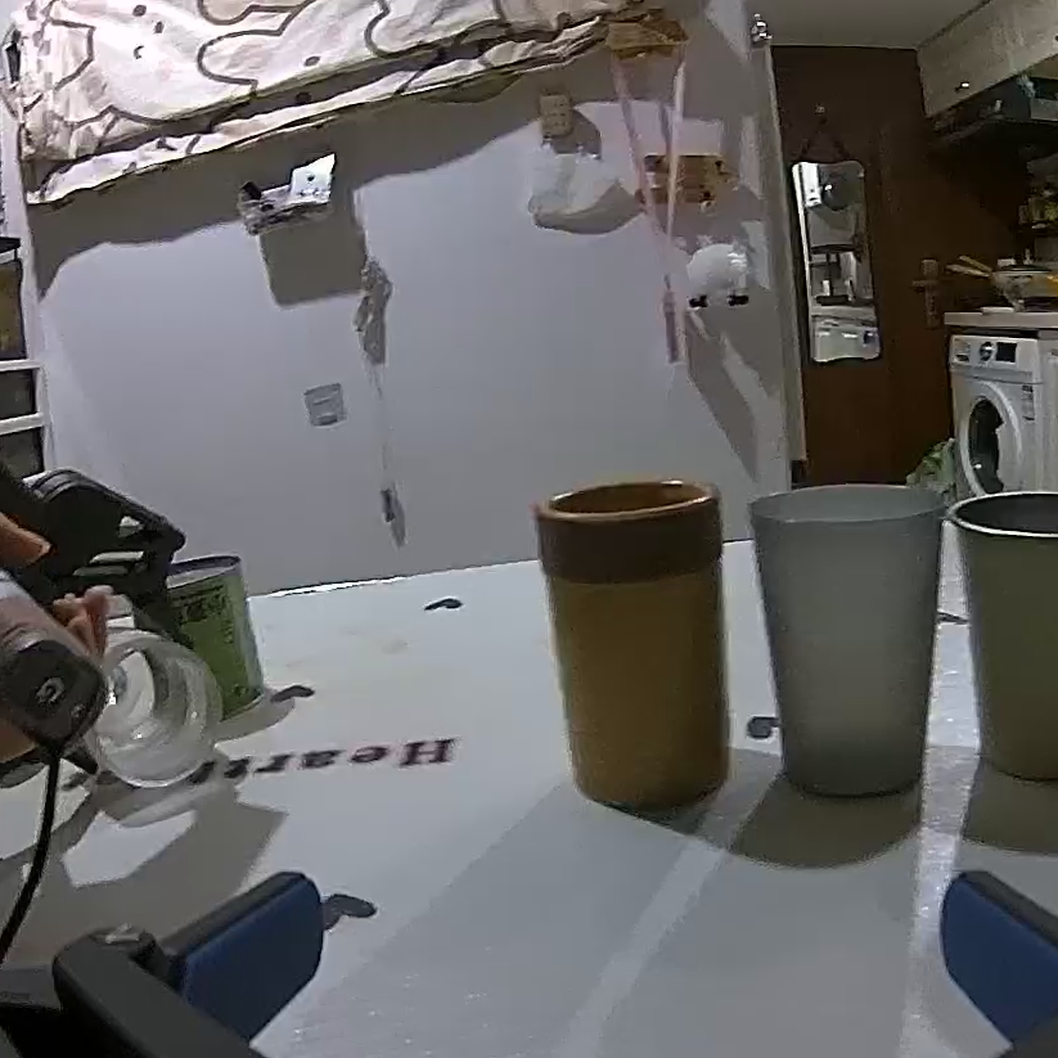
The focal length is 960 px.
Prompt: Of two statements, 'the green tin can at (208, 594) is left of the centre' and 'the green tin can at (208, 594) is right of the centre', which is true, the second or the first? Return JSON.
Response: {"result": "the first"}

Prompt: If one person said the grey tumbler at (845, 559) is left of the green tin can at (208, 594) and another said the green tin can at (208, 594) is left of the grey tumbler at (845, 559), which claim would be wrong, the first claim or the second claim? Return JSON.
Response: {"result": "the first claim"}

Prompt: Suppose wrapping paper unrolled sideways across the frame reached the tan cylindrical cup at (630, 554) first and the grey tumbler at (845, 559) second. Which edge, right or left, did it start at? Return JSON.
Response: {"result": "left"}

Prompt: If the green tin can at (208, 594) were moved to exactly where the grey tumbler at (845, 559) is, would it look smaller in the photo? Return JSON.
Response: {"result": "no"}

